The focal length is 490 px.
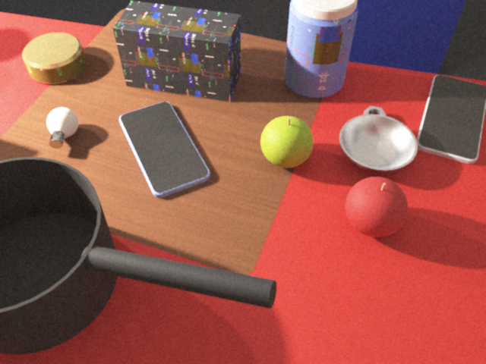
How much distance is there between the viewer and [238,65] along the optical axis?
0.71m

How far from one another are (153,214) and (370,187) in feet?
0.81

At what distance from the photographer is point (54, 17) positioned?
2132 mm

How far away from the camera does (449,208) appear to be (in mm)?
575

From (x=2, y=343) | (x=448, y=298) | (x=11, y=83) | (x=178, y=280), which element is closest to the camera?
(x=178, y=280)

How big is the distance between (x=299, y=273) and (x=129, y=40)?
373mm

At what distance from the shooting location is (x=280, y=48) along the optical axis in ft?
2.52

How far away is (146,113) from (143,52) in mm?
80

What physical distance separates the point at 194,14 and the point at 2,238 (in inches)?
14.45

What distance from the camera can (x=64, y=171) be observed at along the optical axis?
50.0 cm

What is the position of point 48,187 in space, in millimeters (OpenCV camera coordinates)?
(-210, 6, 530)

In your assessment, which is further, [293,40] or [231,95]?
[231,95]

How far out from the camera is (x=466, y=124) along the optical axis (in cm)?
65.1

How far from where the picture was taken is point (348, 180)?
0.60m

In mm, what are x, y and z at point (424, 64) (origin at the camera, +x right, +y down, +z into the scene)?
(680, -441, 1836)

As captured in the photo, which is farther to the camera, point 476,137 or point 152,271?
point 476,137

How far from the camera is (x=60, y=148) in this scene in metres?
0.64
